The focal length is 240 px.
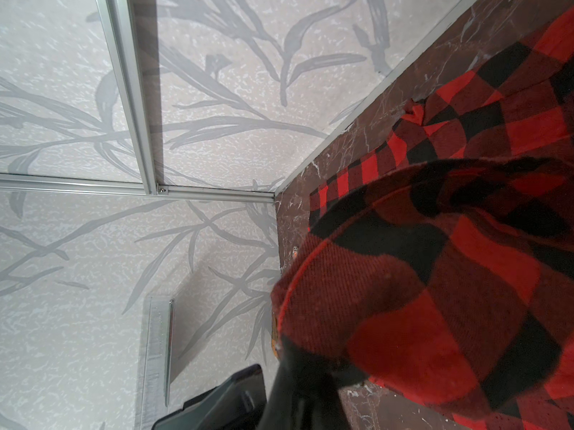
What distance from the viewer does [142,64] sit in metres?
0.388

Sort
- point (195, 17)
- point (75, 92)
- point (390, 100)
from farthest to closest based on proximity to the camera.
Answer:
1. point (75, 92)
2. point (390, 100)
3. point (195, 17)

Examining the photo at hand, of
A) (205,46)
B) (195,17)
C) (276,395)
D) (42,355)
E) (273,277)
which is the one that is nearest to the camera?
(276,395)

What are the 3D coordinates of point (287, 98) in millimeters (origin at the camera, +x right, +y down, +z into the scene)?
(3, -214, 476)

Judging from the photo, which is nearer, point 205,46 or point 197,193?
point 205,46

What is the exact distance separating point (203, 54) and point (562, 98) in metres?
0.434

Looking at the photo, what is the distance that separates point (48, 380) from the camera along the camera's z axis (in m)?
0.610

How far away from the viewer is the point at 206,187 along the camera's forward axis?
0.840 meters

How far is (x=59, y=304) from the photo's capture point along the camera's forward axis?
2.135 ft

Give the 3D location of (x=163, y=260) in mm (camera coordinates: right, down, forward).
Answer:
(-375, 132, 765)

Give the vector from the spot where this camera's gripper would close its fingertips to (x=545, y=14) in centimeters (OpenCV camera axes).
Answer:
(25.1, -23.6, 13.1)

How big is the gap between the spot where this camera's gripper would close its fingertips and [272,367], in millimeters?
838

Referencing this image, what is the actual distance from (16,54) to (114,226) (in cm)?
46.5

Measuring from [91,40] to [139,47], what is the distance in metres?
0.058

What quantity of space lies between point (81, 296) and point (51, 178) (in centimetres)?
30.4

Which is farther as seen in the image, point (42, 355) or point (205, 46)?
point (42, 355)

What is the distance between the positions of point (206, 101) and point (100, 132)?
0.816 ft

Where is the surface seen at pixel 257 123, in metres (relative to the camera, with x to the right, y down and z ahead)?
(-0.063, -0.190, 0.540)

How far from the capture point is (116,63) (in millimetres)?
339

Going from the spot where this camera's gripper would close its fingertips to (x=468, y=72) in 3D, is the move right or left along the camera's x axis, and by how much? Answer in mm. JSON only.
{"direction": "right", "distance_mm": 213}

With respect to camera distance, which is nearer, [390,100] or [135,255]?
[390,100]

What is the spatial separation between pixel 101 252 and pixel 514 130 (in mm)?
905

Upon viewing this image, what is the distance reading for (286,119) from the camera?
0.535 m

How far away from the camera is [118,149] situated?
59.8 cm

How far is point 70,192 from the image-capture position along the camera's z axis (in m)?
0.713

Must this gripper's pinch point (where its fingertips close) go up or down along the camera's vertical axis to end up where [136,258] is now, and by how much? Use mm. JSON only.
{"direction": "down", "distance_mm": 68}

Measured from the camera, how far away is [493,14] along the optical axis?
0.865ft
